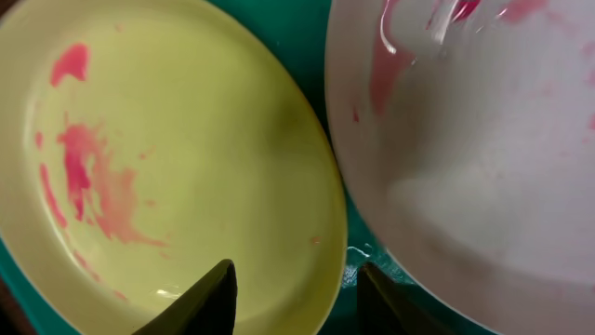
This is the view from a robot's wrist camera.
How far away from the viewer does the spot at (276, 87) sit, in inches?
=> Roughly 4.6in from the viewpoint.
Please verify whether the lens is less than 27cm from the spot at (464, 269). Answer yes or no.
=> yes
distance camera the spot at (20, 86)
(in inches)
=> Depth: 5.7in.
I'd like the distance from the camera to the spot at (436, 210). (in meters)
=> Estimated at 0.114m.
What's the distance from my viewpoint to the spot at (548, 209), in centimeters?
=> I'd say 10.6cm.
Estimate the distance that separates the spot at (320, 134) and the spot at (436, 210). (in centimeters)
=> It comes to 5.3cm.
